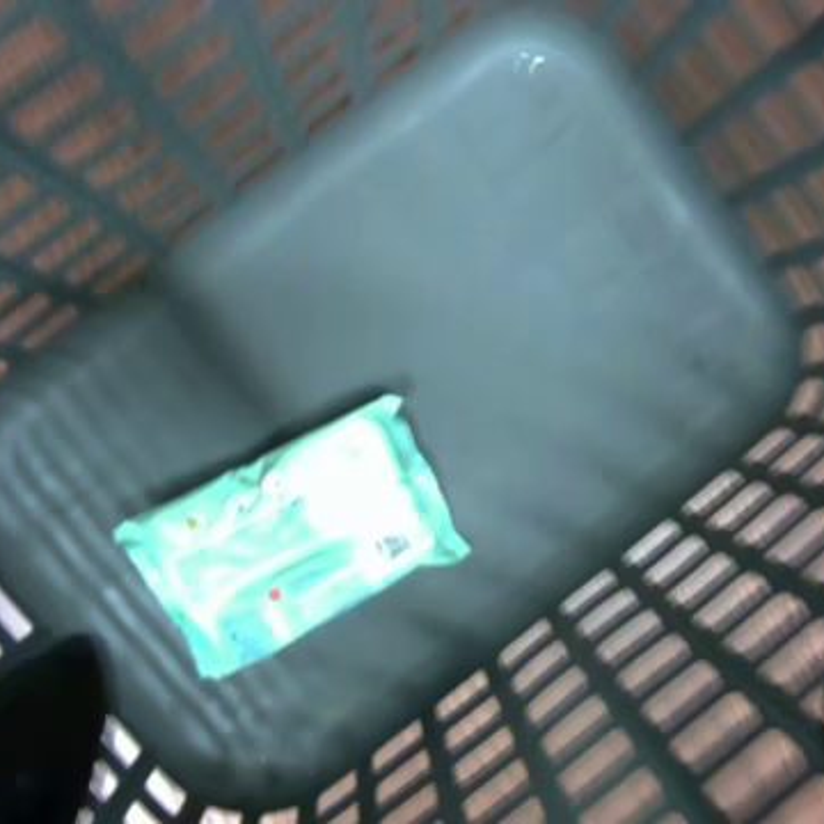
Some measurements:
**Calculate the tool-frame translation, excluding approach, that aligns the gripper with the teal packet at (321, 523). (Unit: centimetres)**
Left: 5.9 cm; down: 11.2 cm.

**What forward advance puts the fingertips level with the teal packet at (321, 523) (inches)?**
Approximately 7.8 in.

